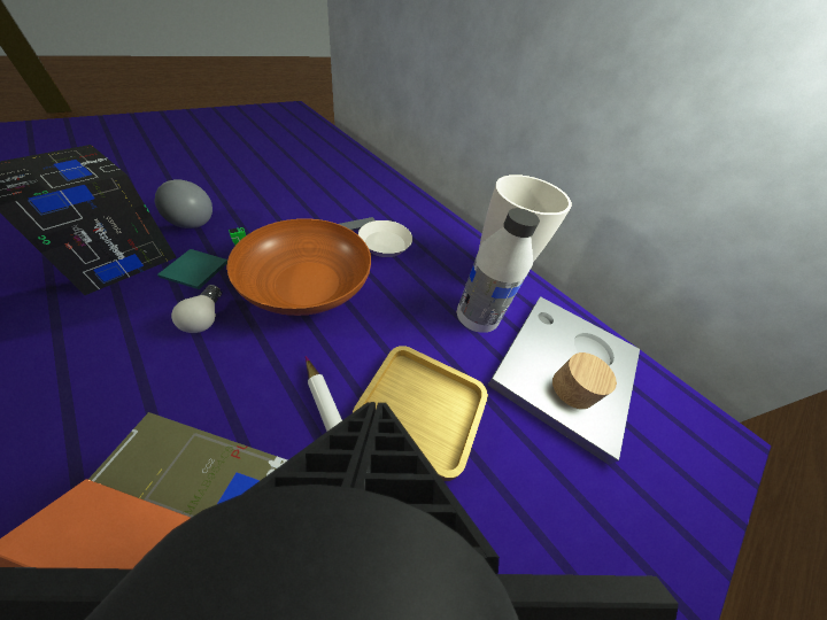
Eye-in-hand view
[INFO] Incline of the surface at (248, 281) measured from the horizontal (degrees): 42°
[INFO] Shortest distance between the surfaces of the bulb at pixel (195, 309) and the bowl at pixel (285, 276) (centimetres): 2.0cm
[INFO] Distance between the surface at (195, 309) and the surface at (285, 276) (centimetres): 11.0cm
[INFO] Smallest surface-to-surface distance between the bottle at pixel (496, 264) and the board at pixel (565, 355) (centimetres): 2.6cm
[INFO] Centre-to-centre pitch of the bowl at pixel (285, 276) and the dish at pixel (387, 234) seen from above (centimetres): 13.7cm
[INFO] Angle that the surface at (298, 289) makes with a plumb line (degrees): 90°
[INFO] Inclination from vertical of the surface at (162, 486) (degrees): 90°
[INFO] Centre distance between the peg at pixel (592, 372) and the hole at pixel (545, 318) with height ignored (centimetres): 9.6cm
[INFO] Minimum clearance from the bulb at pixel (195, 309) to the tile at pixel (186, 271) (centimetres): 2.9cm
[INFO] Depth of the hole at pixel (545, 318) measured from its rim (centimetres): 0.8cm
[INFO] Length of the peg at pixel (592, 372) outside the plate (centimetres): 3.5cm
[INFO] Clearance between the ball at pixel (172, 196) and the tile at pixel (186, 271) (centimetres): 3.7cm
